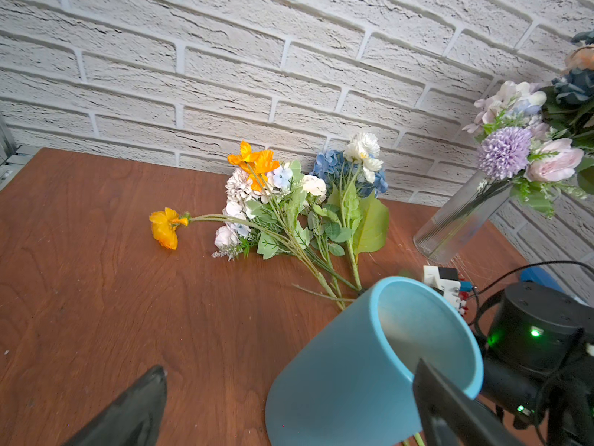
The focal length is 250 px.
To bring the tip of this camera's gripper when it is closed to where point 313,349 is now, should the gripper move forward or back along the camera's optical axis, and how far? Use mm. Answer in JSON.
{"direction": "forward", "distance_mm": 102}

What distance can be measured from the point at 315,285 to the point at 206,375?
0.20m

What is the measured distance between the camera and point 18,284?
28.9cm

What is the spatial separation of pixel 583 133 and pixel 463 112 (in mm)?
267

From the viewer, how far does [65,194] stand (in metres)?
0.39

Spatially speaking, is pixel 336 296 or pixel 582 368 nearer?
pixel 582 368

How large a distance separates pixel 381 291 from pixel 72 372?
319mm

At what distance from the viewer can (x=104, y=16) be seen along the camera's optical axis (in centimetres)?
37.3

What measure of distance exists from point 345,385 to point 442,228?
467 millimetres

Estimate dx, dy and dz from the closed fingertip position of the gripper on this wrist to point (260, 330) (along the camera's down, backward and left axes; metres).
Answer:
(0.085, -0.242, 0.048)

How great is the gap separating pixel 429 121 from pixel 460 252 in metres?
0.29

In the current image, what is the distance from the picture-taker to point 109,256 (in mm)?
345

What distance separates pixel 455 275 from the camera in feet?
1.27

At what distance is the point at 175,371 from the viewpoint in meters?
0.28

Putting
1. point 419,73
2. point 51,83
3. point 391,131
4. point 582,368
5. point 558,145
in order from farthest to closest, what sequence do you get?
point 391,131 > point 419,73 > point 51,83 > point 558,145 > point 582,368

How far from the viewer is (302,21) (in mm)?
419

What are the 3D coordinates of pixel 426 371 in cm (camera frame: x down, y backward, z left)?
(4.8, -8.6, -4.4)

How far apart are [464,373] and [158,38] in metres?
0.54

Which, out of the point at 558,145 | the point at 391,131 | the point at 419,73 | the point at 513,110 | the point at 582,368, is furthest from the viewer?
the point at 391,131

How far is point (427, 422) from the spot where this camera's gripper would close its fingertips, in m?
0.05

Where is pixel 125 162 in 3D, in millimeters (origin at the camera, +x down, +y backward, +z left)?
(-109, -482, 334)

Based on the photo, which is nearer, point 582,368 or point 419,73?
point 582,368

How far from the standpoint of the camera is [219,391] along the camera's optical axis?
27.6cm

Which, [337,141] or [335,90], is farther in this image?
[337,141]

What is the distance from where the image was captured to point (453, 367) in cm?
15.4

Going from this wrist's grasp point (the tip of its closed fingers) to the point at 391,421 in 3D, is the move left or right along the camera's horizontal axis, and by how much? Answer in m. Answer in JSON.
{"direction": "right", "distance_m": 0.056}

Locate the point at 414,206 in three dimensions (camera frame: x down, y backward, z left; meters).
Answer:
(-0.041, -0.687, -0.318)
